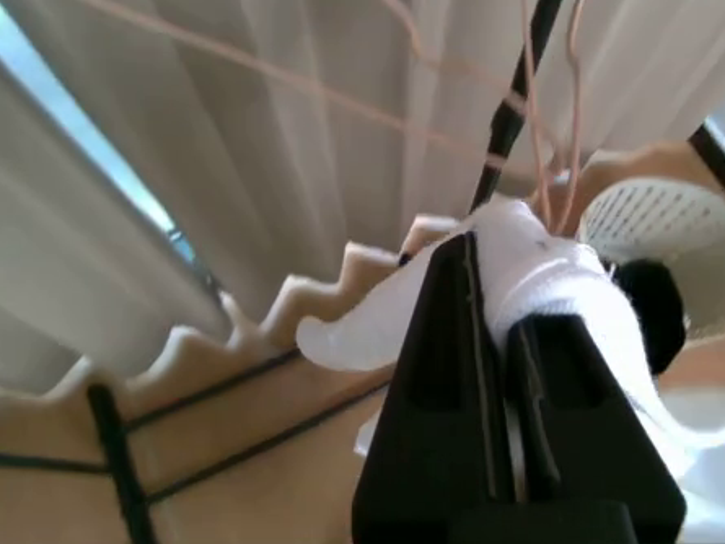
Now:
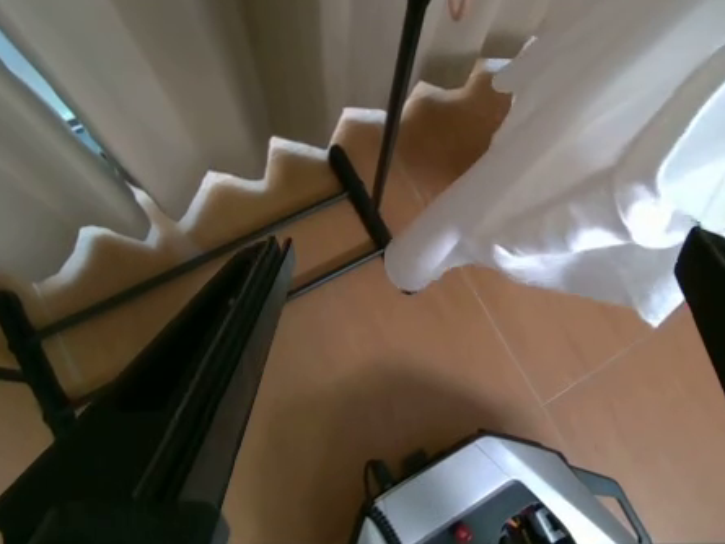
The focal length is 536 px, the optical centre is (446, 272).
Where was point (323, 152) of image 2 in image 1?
[395, 257]
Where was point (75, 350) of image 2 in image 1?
[157, 444]
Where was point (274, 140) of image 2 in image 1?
[350, 245]
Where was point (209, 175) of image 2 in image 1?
[289, 279]
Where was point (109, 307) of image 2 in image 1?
[190, 403]
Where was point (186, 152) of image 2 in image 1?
[269, 257]
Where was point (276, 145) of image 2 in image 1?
[351, 250]
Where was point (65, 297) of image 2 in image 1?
[152, 393]
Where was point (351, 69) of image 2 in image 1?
[424, 182]
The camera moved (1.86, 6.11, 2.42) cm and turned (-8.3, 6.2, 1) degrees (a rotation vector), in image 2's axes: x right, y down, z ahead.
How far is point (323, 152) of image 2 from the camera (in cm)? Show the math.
Match in image 1: (395, 257)
Lens distortion: small
Corrected for the turn = (395, 257) rotated by (8.3, -6.2, -1) degrees = (333, 179)
Shift in y = 179 − 152 = 27 px
Pixels from centre = 179 − 272 = -93 px
Depth = (focal length × move down − pixels from centre × move ahead) ÷ shift = (536 × 6.11 − (-93) × 2.42) ÷ 27 = (3274.96 − (-225.06)) ÷ 27 = 3500.02 ÷ 27 = 129.6 cm
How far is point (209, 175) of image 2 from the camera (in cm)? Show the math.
Match in image 1: (289, 279)
Lens distortion: small
Corrected for the turn = (289, 279) rotated by (8.3, -6.2, -1) degrees = (221, 203)
Shift in y = 203 − 175 = 28 px
Pixels from centre = 203 − 272 = -69 px
Depth = (focal length × move down − pixels from centre × move ahead) ÷ shift = (536 × 6.11 − (-69) × 2.42) ÷ 28 = (3274.96 − (-166.98)) ÷ 28 = 3441.94 ÷ 28 = 122.9 cm
